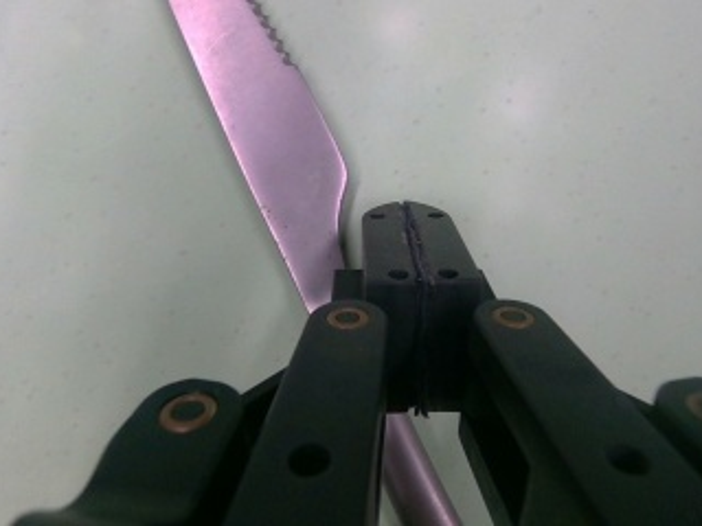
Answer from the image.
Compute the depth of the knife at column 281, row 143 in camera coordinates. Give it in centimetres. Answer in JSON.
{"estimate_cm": 11.1}
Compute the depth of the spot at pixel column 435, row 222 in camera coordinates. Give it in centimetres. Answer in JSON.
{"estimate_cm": 9.7}
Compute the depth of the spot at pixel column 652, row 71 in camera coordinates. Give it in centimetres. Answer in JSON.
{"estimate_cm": 11.2}
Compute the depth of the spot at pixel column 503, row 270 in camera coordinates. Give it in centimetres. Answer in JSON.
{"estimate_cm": 11.4}
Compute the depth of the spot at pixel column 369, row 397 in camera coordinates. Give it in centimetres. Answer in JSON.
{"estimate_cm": 5.9}
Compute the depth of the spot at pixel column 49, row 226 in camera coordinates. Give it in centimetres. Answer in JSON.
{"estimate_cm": 11.1}
